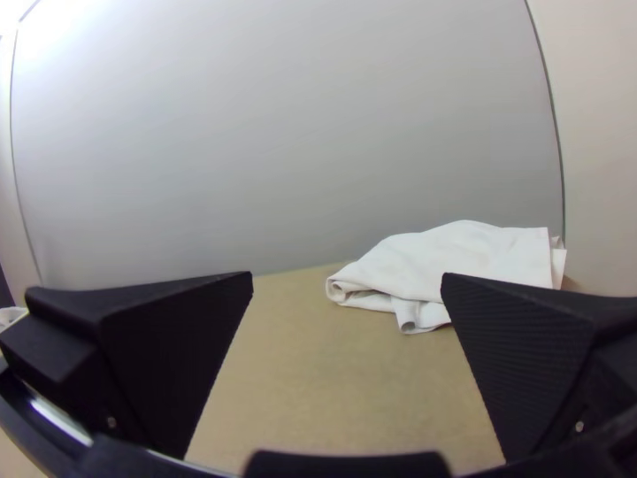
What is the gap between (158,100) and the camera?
24.87 inches

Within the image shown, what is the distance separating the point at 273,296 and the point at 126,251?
1.855 feet

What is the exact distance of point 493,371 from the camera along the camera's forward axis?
0.069 metres

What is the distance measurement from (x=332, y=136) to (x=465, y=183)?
322 millimetres

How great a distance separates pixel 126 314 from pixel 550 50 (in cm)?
88.2

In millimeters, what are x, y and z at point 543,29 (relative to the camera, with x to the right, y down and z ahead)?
(556, -511, 462)

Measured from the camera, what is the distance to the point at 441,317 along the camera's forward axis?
307mm

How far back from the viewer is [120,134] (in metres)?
0.668

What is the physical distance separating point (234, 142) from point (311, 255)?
313 millimetres

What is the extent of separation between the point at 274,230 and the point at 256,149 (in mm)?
190

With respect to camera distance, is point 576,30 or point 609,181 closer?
point 576,30

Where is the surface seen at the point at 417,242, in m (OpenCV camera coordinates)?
(0.144, 0.006, 0.431)

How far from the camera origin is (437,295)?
32.8cm

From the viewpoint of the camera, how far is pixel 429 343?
0.292 m

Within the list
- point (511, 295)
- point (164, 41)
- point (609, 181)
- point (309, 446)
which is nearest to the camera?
point (511, 295)

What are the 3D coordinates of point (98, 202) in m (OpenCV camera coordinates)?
(-0.667, -0.085, 0.736)

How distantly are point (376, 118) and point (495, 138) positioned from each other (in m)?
0.287

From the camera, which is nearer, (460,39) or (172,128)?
(460,39)

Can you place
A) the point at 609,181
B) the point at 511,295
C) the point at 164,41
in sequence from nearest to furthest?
the point at 511,295 < the point at 609,181 < the point at 164,41

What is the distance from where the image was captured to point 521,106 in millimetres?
555

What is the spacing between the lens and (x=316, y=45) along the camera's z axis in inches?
22.16

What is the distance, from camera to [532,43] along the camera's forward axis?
496 millimetres
